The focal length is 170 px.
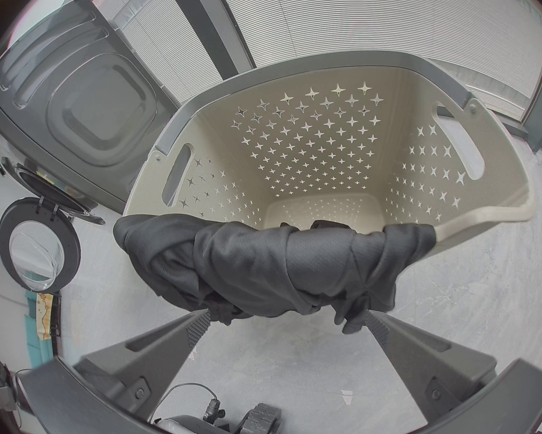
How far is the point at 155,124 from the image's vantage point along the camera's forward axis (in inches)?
15.76

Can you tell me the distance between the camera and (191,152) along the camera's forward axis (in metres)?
0.258

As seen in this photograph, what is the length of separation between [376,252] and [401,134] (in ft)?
0.836

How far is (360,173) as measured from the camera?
35.7 cm

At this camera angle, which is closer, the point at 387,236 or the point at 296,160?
the point at 387,236

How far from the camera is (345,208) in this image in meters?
0.426

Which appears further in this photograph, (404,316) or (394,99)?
(404,316)

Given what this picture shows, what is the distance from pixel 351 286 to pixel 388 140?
28.3 centimetres

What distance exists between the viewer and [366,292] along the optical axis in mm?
111

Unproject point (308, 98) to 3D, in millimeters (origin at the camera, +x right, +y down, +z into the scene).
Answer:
(56, -187, 229)

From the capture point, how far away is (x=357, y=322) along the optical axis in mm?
133

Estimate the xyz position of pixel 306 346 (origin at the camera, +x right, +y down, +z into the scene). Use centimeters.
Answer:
(7.9, 30.3, 32.2)

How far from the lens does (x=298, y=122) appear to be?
272 millimetres

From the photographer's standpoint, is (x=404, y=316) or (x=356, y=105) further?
(x=404, y=316)

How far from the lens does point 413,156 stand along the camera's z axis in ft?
0.673

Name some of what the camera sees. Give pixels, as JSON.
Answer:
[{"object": "basket", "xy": [309, 64]}]

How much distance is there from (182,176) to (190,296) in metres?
0.180

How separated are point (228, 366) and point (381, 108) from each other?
0.671 metres
